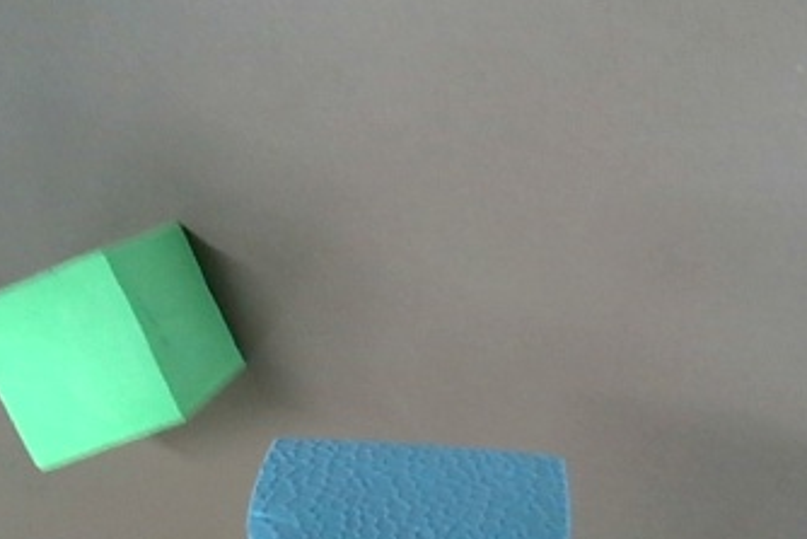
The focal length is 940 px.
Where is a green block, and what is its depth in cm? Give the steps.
Pixel: (107, 346)
Edge pixels: (68, 261), (140, 435)
Span in pixels = √((140 − 68)² + (435 − 261)²) = 188 px
Physical span ≈ 6.3 cm
Depth = focal length × physical span ÷ span in pixels = 940 × 6.3 ÷ 188 = 31.5 cm
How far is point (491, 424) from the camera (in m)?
0.360
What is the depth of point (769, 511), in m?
0.353
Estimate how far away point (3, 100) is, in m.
0.358
